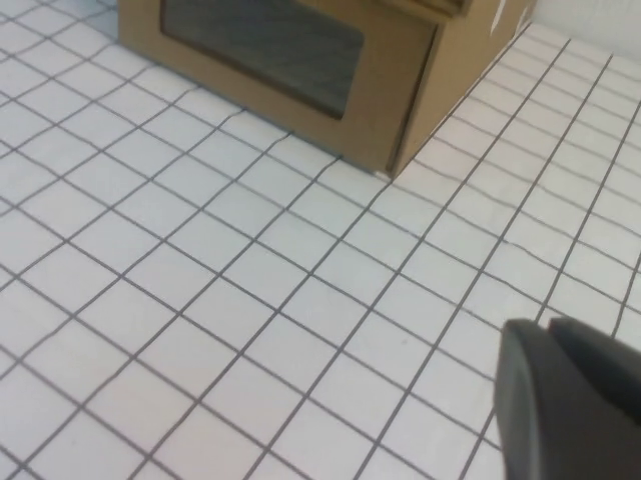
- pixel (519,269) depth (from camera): 43.9 cm
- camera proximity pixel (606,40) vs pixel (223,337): pixel (223,337)
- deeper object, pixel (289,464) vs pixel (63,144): pixel (63,144)
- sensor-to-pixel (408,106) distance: 43.3 cm
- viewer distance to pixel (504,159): 52.0 cm
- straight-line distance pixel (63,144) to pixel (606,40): 56.5 cm
